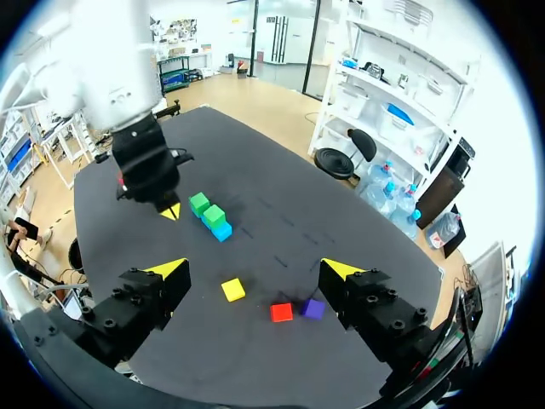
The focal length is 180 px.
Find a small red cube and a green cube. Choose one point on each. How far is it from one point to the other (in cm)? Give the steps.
Small red cube: pixel (281, 311), depth ≈ 24.6 cm
Green cube: pixel (215, 216), depth ≈ 31.5 cm
Offset in the image plane ≈ 18.7 cm
Depth offset = 31.5 − 24.6 = 6.9 cm
Distance = √(offset in the image plane² + depth offset²) = √(18.7² + 6.9²) = 19.9 cm
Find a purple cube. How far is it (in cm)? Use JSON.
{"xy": [312, 308], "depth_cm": 25.0}
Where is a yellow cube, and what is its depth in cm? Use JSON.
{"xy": [233, 290], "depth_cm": 26.3}
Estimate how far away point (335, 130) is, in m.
1.449
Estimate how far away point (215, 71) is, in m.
3.664
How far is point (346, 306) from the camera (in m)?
0.068
